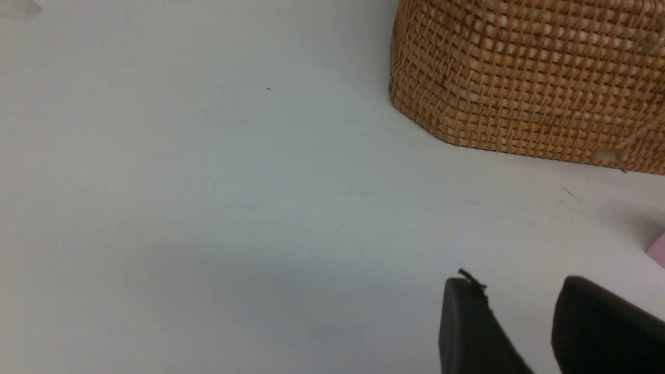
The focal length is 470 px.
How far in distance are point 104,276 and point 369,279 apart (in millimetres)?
125

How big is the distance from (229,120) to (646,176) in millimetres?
297

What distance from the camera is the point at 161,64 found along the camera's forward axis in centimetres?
33.8

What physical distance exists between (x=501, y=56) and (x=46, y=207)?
0.854ft

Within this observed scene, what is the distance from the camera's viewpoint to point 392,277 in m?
0.24

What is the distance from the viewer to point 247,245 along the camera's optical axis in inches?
9.46

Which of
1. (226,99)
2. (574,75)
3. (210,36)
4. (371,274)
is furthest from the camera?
(210,36)

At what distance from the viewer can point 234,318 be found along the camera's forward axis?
0.693 feet

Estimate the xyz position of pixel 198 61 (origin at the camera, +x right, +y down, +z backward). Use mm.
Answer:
(-101, -98, -349)

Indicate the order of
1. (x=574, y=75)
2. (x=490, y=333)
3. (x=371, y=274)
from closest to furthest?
(x=490, y=333) → (x=371, y=274) → (x=574, y=75)

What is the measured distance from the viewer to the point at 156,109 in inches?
11.91

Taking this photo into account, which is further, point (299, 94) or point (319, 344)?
point (299, 94)

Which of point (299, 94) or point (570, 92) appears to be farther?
point (299, 94)

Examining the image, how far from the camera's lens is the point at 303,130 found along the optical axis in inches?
12.32

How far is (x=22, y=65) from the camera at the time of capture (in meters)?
0.31

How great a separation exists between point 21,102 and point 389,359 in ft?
0.86

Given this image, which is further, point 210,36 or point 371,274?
point 210,36

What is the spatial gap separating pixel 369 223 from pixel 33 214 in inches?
6.74

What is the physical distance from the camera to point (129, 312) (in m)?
0.20

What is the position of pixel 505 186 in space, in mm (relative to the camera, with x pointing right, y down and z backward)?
(111, -4, -307)

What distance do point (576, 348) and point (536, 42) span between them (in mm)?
211

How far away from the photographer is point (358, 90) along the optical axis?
0.36 metres

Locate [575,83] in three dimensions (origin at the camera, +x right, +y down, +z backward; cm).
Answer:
(14.6, -6.6, -28.6)
